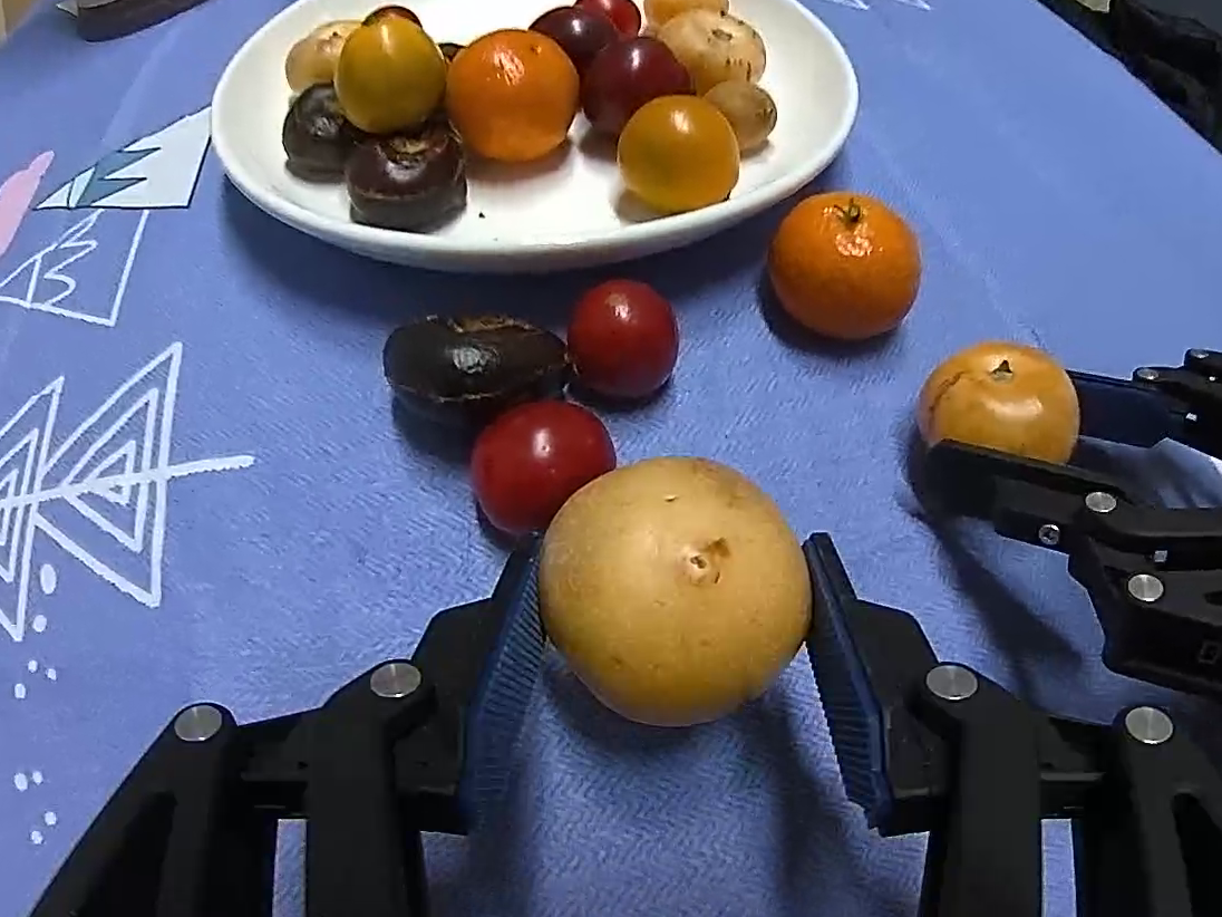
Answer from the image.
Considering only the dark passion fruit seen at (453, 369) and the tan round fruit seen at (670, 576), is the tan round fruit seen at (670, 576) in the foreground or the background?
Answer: the foreground
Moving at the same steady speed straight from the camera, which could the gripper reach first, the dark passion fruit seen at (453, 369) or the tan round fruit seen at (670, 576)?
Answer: the tan round fruit
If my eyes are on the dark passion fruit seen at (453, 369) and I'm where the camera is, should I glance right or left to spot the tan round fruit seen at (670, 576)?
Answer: right
